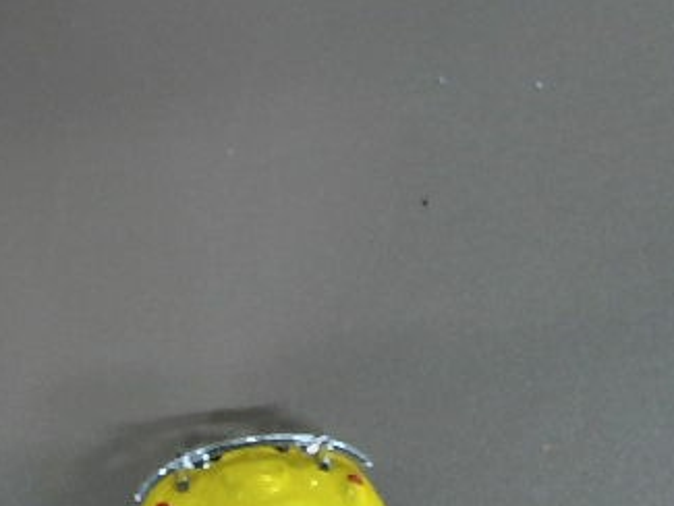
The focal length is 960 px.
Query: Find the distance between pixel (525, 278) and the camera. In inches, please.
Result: 7.5 inches.
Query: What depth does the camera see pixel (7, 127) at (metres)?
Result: 0.179 metres.
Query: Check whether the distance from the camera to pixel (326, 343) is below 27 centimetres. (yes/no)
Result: Yes.
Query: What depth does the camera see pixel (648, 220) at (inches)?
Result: 7.7 inches.
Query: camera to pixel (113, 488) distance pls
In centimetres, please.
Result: 17.4 centimetres.
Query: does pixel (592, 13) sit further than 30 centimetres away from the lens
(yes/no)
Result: No.
